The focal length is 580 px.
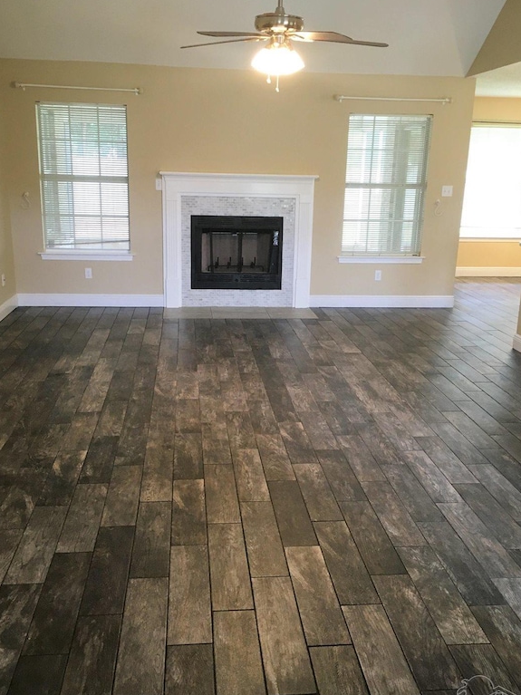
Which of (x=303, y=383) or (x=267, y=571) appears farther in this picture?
(x=303, y=383)

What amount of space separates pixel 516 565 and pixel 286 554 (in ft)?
2.95

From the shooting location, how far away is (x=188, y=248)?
648 cm

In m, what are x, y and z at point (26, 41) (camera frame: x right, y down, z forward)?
(-2.28, -2.99, 5.63)

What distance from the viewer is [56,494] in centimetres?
271

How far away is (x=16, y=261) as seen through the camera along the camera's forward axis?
249 inches

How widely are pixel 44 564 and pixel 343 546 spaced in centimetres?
117

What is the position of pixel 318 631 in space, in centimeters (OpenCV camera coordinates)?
(19, 94, 192)

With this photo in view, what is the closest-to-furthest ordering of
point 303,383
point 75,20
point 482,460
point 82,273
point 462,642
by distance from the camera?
point 462,642
point 482,460
point 303,383
point 75,20
point 82,273

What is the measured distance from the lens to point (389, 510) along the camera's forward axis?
265 cm

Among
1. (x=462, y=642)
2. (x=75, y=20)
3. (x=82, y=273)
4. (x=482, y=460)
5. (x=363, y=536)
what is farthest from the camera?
(x=82, y=273)

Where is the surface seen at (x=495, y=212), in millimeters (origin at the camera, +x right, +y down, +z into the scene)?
(3674, -2114, 9093)

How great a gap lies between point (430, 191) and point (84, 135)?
12.7ft

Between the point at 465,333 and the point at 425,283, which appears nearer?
the point at 465,333

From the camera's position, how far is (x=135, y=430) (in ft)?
11.1

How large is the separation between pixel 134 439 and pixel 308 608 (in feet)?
5.21

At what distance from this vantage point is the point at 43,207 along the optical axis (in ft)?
20.5

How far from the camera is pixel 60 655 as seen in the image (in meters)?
1.80

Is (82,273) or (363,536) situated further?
(82,273)

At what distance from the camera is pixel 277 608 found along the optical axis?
202cm

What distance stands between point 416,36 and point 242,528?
17.5ft

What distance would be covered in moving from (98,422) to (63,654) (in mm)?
1806

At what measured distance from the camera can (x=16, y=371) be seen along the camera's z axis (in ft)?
14.3
